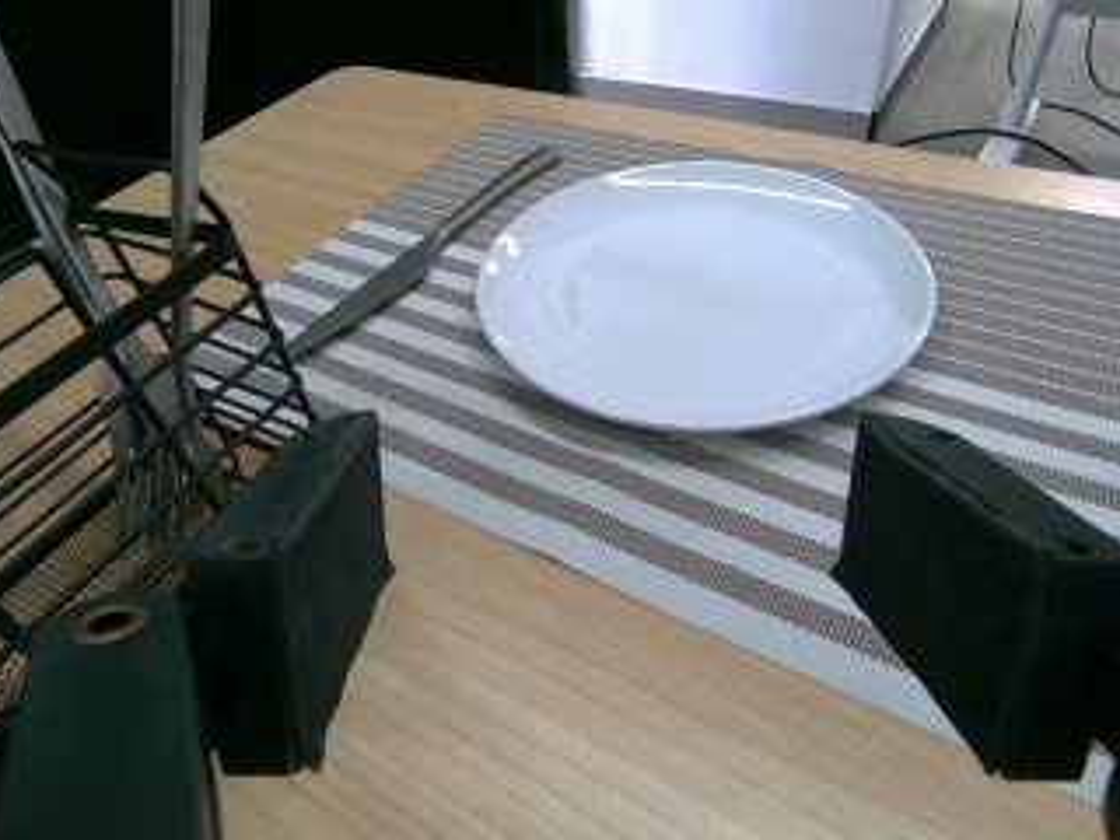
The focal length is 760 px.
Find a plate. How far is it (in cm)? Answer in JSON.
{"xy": [705, 292], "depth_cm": 35.5}
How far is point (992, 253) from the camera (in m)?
0.360
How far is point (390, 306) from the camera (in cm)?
38.0
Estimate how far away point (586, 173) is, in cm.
45.8
